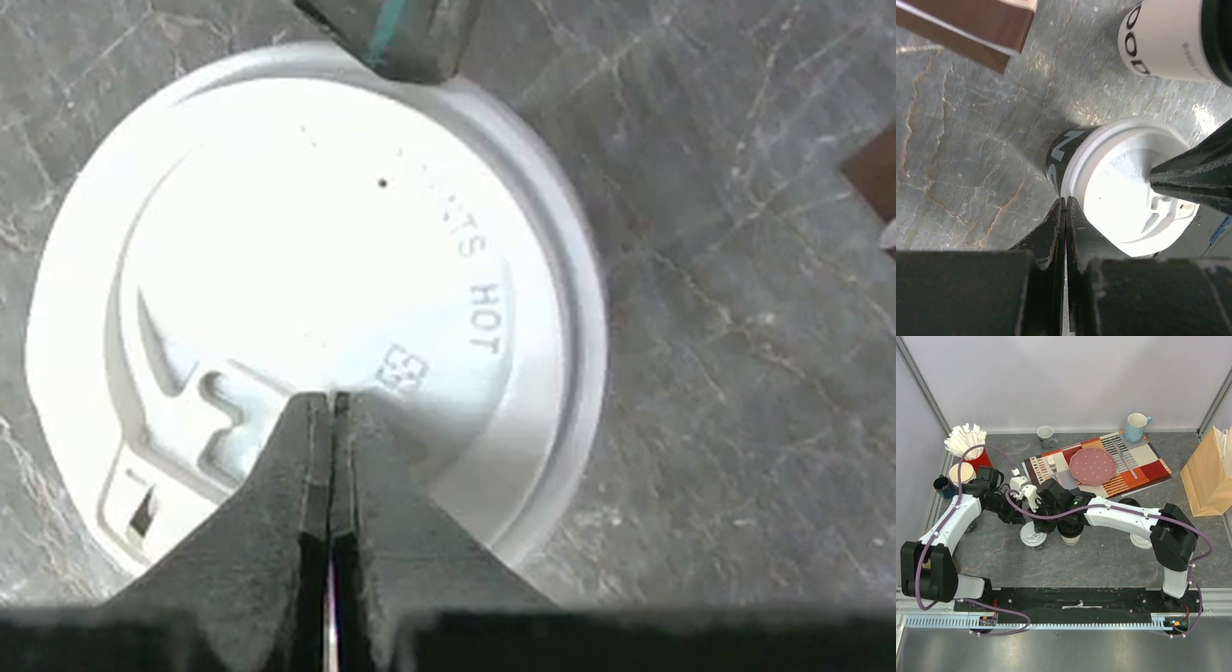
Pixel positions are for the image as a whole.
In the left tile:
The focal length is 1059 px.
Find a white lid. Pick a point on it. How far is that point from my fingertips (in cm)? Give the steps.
Where the fingertips would meet: pixel (332, 433), depth: about 14.9 cm
White lid: pixel (325, 311), depth: about 15.1 cm
Forward = object depth - fingertip depth = 15.1 - 14.9 = 0.2 cm
Right of the fingertips: about -0.1 cm
Down from the fingertips: about -1.7 cm
Total distance = sqrt(forward^2 + right^2 + down^2) = sqrt(0.2^2 + (-0.1)^2 + (-1.7)^2) = 1.7 cm
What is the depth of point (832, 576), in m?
0.23
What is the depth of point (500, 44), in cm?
24.0
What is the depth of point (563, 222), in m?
0.15
